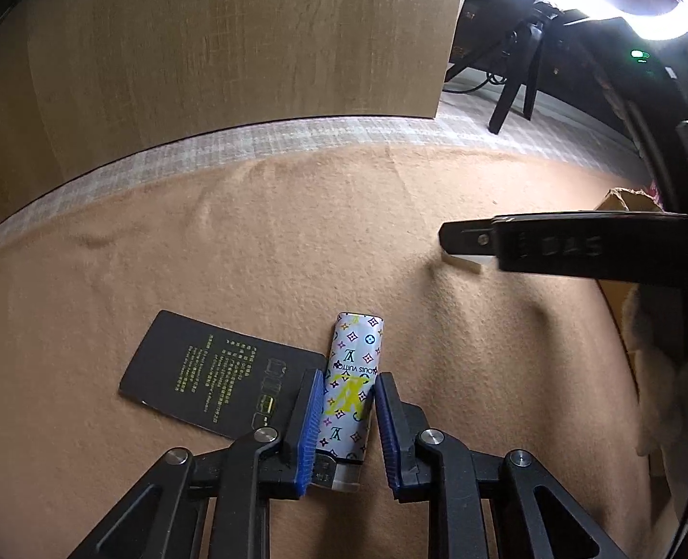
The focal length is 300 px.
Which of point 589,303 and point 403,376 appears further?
point 589,303

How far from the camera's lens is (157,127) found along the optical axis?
192mm

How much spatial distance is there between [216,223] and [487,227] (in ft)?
0.495

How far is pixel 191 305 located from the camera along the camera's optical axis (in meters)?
0.140

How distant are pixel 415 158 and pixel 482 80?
312 mm

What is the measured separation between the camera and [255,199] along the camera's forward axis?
17.9cm

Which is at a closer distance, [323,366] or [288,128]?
[323,366]

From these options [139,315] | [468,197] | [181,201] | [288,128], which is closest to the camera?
[139,315]

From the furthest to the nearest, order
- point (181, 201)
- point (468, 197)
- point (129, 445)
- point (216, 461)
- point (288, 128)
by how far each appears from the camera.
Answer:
point (288, 128) → point (468, 197) → point (181, 201) → point (129, 445) → point (216, 461)

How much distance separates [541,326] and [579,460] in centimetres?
9.7

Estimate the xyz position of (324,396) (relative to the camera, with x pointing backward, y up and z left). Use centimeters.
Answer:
(-11.5, -4.8, 0.8)

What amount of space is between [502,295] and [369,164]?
130mm

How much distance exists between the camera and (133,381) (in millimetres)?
112

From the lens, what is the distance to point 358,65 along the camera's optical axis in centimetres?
20.8

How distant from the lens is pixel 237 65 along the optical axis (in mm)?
180

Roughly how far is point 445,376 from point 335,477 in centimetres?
7.5

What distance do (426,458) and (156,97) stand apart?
28.4 cm

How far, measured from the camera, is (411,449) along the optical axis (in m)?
0.070

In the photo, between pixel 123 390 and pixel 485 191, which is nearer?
pixel 123 390

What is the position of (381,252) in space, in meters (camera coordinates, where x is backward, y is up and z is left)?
(-0.169, 0.016, -0.022)

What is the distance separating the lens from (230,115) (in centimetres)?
21.2

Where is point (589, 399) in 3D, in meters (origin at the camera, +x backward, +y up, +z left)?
(-0.137, -0.078, -0.168)

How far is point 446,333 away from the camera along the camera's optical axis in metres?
0.150
